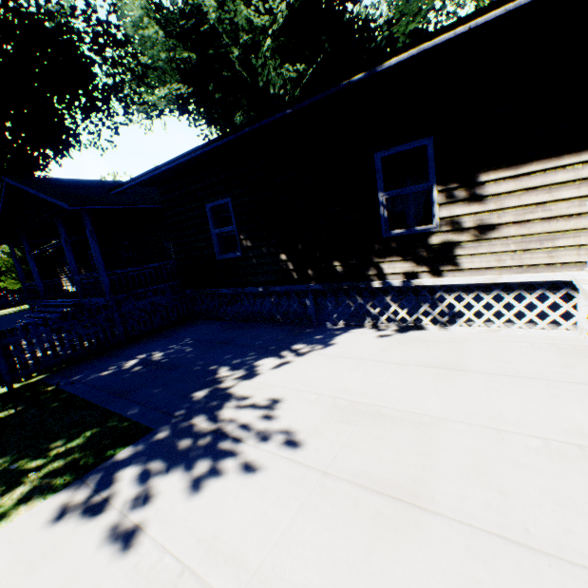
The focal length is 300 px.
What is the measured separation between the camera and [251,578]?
2.13 m

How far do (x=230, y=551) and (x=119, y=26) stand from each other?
2425 cm

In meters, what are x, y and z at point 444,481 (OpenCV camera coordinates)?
(1.31, 1.64, 2.65)

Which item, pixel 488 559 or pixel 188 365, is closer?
pixel 488 559

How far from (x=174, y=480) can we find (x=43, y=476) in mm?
1777

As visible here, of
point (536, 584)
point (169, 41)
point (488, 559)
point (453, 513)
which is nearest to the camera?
point (536, 584)

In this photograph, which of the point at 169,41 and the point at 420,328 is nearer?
the point at 420,328

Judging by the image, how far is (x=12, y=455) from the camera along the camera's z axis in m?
4.11

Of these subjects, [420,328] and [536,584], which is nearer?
[536,584]

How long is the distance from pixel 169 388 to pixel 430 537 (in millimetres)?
4513

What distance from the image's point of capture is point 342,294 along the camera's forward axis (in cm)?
707

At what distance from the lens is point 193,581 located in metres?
2.16

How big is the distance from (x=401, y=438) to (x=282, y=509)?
1434 millimetres

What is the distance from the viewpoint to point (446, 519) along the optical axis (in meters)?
2.32

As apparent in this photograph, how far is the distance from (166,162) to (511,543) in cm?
843

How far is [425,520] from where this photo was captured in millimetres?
2336

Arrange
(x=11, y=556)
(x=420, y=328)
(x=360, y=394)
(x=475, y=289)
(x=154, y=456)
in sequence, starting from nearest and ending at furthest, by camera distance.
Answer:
1. (x=11, y=556)
2. (x=154, y=456)
3. (x=360, y=394)
4. (x=475, y=289)
5. (x=420, y=328)

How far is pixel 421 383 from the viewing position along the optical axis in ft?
13.9

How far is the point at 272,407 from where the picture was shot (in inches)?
168

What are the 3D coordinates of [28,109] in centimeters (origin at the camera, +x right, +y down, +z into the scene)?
(-1645, -1138, 1882)

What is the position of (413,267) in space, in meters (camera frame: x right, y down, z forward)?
(2.33, -0.51, 5.94)

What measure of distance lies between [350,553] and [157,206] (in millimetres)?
13389

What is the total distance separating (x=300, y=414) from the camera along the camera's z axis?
397 centimetres
